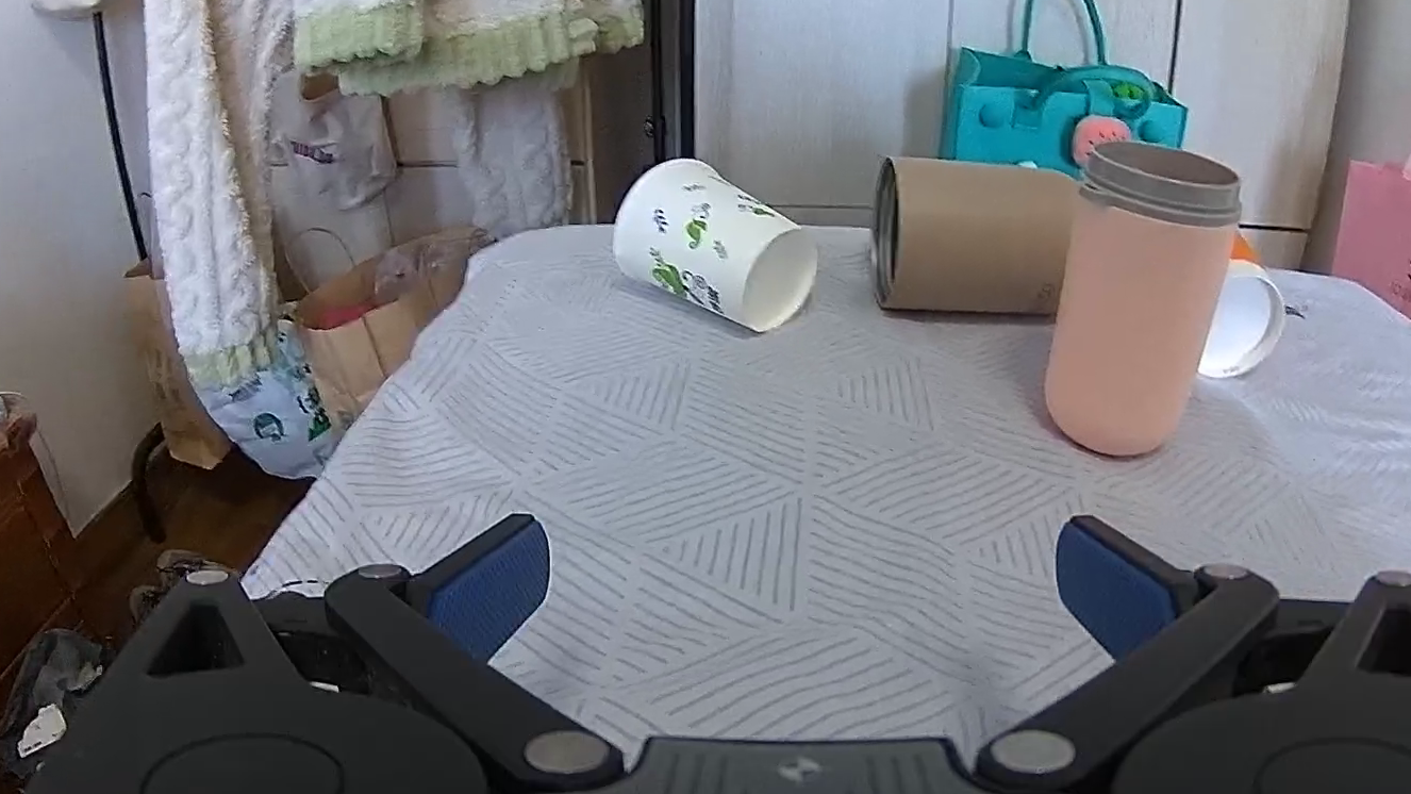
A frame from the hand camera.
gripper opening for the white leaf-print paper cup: 2 inches.
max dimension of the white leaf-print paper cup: 4 inches.
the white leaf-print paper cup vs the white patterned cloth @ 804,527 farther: The white leaf-print paper cup.
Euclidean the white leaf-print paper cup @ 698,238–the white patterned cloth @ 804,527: 6 inches.
